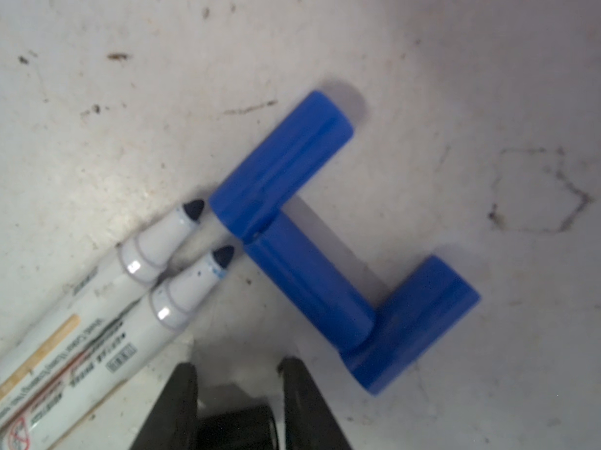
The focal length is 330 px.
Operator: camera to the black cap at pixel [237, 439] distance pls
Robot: It's 0.098 meters away.
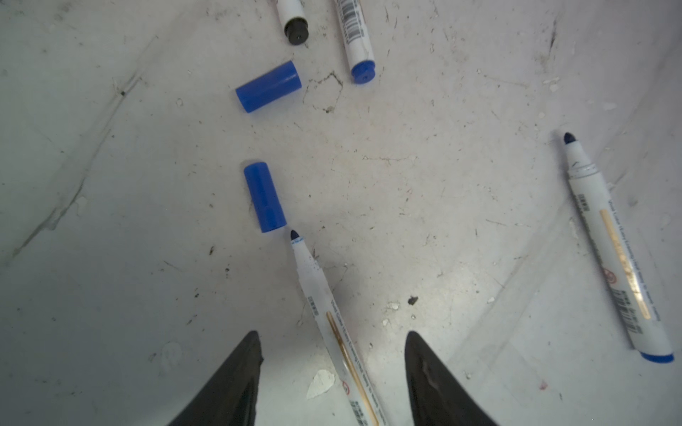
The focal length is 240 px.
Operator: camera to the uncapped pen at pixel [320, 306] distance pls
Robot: It's 0.123 meters away.
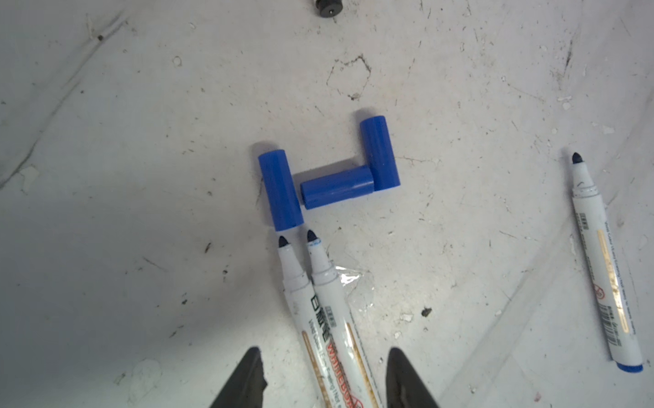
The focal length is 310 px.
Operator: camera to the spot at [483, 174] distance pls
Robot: It's 0.176 meters away.
